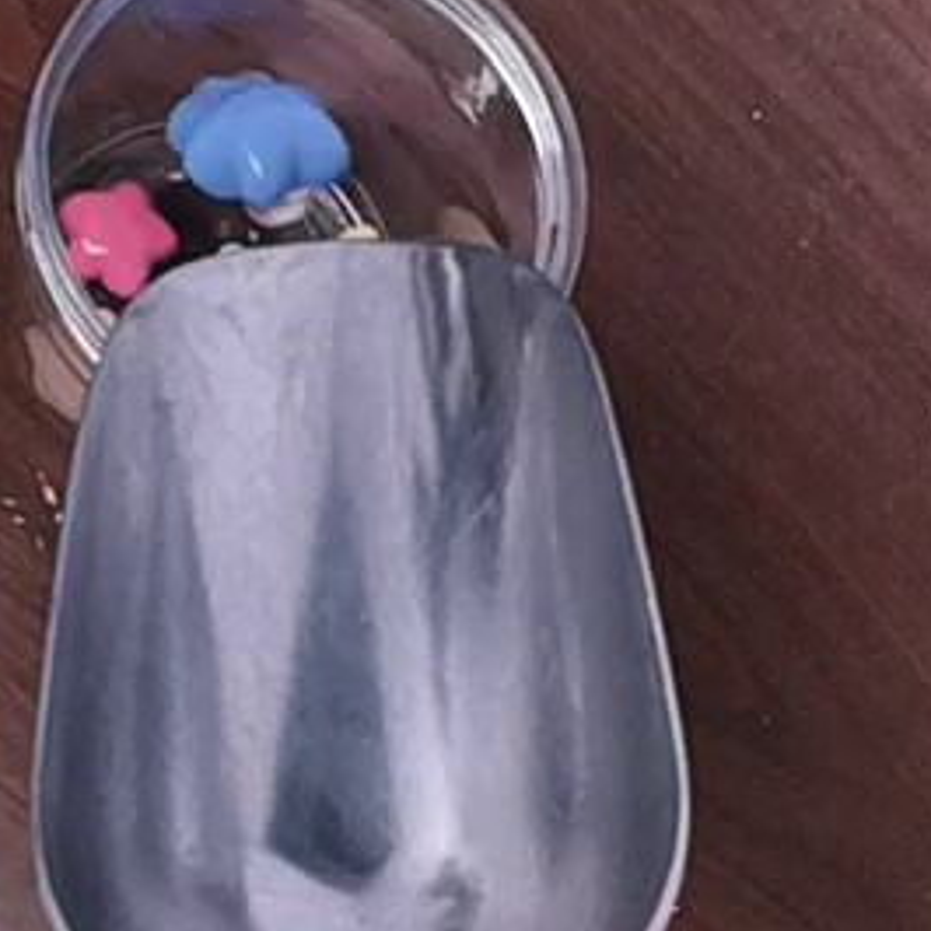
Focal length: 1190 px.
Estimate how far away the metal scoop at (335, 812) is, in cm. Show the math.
Physical span ≈ 5.6 cm
Endpoints: (40, 812), (684, 812)
Span in the image = 684 - 40 = 644 px
Depth = focal length × physical span / span in the image = 1190 × 5.6 / 644 = 10.3 cm
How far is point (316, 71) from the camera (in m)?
0.179
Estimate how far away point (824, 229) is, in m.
0.309
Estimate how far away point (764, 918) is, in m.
0.301
